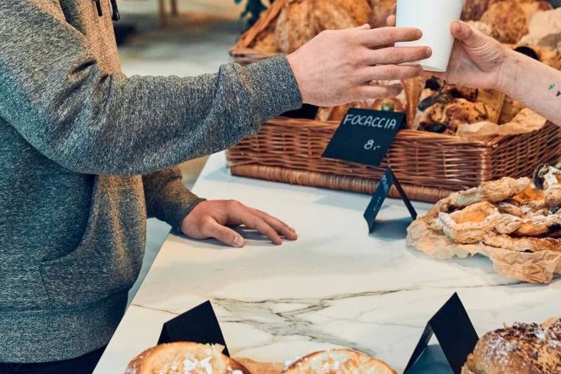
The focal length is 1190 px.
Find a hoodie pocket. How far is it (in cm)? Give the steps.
Pixel: (102, 247)
Endpoints: (68, 305), (139, 178)
Apparent size = √((139 - 68)² + (305 - 178)²) = 145 px
Physical size ≈ 17.8 cm
Distance from the camera = focal length × physical size / apparent size = 1190 × 17.8 / 145 = 146.1 cm
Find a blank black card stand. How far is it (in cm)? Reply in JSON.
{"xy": [449, 344], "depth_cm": 121.9}
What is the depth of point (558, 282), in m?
1.442
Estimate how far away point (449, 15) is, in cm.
139.8
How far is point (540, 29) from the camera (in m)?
1.920
